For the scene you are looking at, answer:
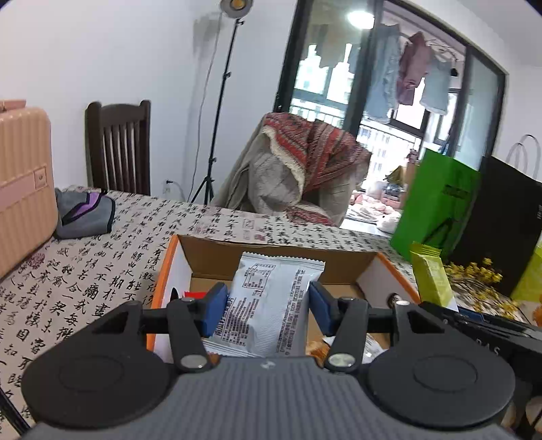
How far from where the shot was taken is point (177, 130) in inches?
57.64

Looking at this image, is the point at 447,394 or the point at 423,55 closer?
the point at 447,394

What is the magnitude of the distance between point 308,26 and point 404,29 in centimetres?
145.5

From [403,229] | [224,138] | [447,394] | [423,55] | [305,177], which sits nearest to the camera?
[447,394]

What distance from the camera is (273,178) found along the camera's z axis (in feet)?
3.395

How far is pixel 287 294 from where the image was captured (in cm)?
14.0

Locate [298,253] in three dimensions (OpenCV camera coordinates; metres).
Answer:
(0.044, 0.041, 0.372)

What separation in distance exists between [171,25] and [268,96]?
89.9 centimetres

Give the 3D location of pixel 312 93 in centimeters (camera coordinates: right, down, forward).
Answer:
(47.5, -145.1, 248.9)

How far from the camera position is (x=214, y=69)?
1.363 metres

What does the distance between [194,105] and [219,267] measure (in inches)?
62.41

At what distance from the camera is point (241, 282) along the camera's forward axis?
5.83 inches

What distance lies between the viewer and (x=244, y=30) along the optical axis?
1.281 m

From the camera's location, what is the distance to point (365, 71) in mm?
1603

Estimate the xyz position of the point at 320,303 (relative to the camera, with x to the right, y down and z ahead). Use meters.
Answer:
(0.025, 0.038, 0.117)

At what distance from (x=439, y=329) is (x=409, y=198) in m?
0.569

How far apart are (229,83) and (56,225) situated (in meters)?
1.424

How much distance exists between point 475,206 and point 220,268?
628mm

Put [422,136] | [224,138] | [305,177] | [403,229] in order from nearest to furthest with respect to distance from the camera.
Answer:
[403,229], [305,177], [224,138], [422,136]

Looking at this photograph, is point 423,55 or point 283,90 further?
point 423,55

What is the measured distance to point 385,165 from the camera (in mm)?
3548

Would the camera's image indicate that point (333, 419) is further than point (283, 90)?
No

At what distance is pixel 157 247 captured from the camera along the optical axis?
0.409 metres
